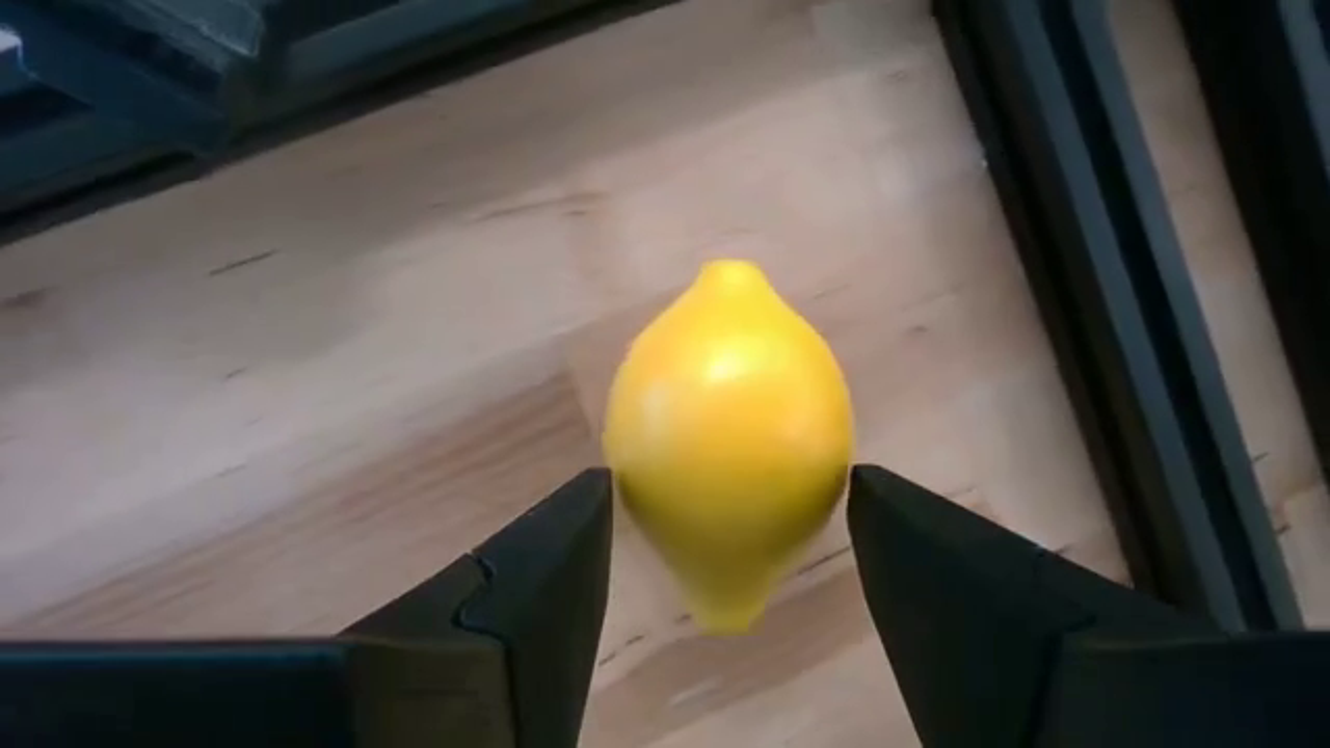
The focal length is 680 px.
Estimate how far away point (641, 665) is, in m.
0.140
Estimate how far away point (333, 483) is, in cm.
13.0
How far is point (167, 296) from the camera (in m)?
0.125
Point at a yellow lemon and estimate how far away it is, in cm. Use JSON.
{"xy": [728, 424], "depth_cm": 10.4}
